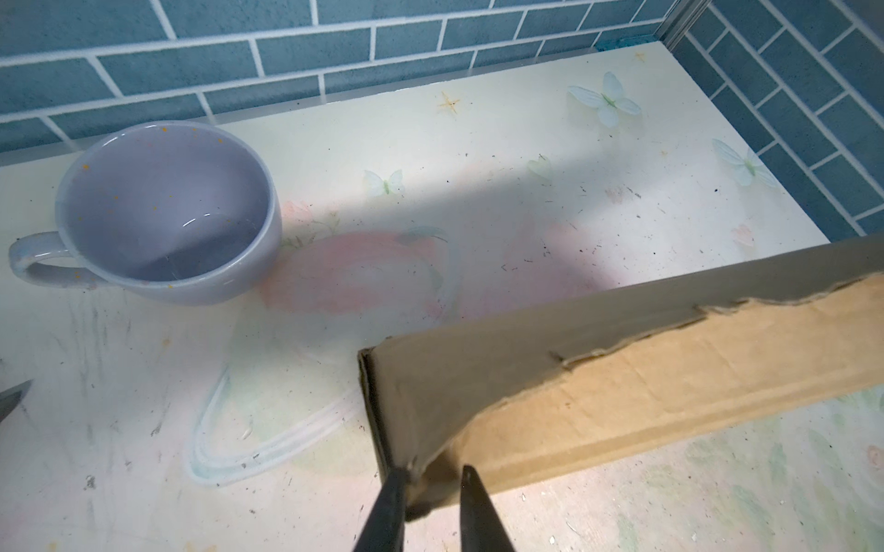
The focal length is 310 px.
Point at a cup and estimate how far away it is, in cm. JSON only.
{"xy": [170, 225], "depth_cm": 25.5}
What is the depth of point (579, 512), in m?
0.262
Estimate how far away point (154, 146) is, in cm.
21.9
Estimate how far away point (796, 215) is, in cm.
46.2
